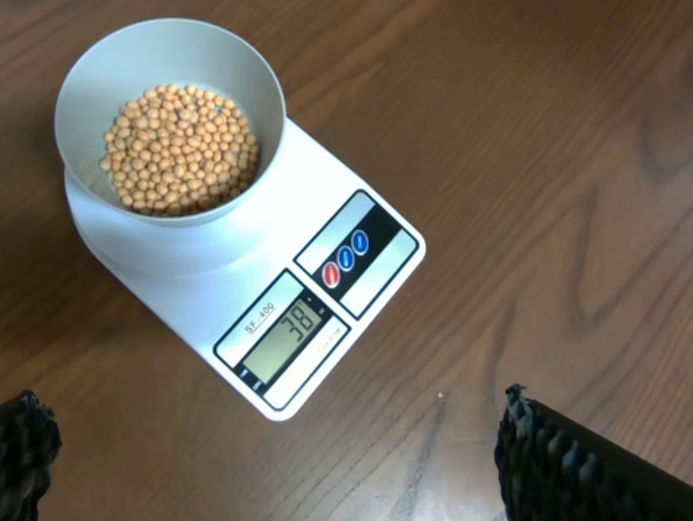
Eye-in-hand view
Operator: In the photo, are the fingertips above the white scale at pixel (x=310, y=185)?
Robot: no
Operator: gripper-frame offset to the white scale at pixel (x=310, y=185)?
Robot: right 0.8 inches, down 0.8 inches, forward 8.9 inches
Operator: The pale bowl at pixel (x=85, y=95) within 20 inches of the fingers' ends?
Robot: yes
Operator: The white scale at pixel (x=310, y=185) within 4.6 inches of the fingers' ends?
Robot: no
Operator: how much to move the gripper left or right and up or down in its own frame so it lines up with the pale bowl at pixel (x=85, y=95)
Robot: left 4.2 inches, up 1.5 inches
